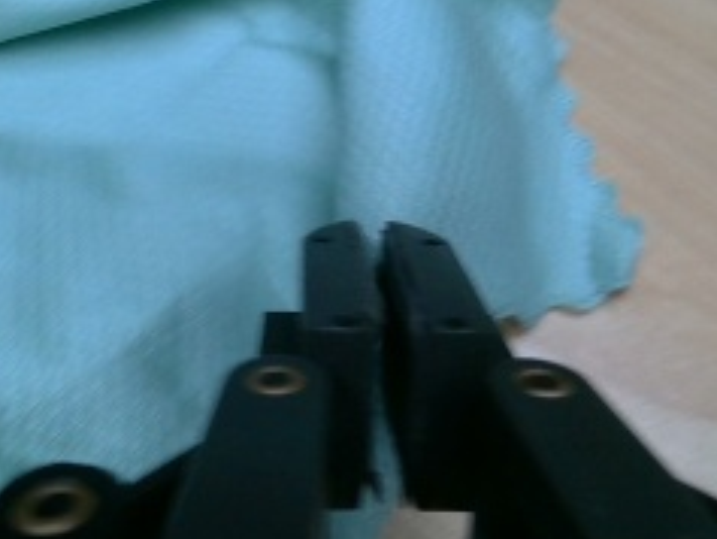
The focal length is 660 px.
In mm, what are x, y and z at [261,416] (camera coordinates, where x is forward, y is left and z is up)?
(65, 10, -14)

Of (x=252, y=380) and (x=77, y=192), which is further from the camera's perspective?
(x=77, y=192)

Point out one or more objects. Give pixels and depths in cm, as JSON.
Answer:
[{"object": "cloth", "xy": [98, 198], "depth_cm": 11.9}]

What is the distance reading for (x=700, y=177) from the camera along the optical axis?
0.154 metres

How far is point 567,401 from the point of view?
69 millimetres

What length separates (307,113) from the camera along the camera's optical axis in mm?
137

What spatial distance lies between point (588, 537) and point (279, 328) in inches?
1.81

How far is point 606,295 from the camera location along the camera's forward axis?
0.139m

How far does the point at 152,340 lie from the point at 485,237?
60mm

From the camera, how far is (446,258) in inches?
3.65

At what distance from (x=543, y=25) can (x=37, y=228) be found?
4.98 inches

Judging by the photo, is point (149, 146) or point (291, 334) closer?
point (291, 334)

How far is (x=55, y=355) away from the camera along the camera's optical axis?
97mm

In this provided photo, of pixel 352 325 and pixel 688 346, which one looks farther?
pixel 688 346

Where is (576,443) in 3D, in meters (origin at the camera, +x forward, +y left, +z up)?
(0.063, -0.020, -0.016)

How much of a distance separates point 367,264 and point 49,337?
5.0 centimetres

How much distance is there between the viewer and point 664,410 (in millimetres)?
130

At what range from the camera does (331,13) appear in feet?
0.510
